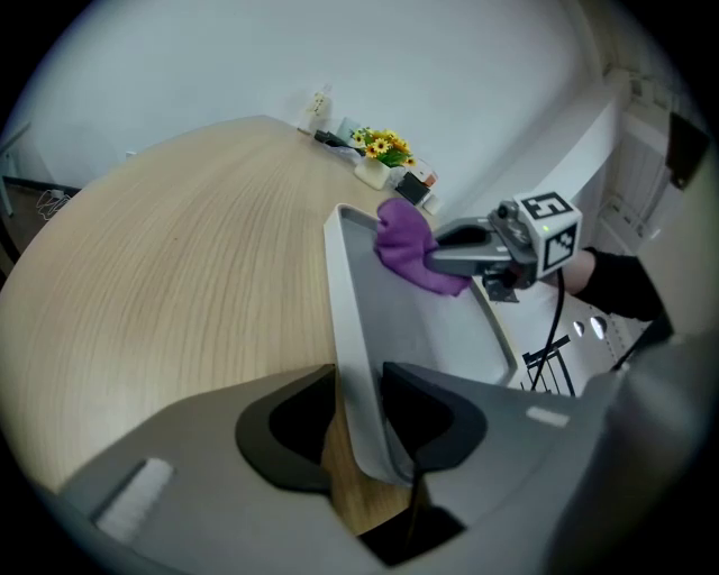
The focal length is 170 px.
- the depth at the surface at (416, 361)?
- ~14.0 cm
- distance from the surface at (410, 256) to the surface at (446, 339)?
- ~9.8 cm
- I wonder if the surface at (485, 399) is further away from the camera than the surface at (317, 152).
- Nope
- Distance from the surface at (317, 152) to the surface at (416, 361)?
- ~56.6 cm
- Which is farther out, the surface at (410, 256) or the surface at (288, 153)?
- The surface at (288, 153)
- depth of the surface at (374, 284)
- ~16.9 cm
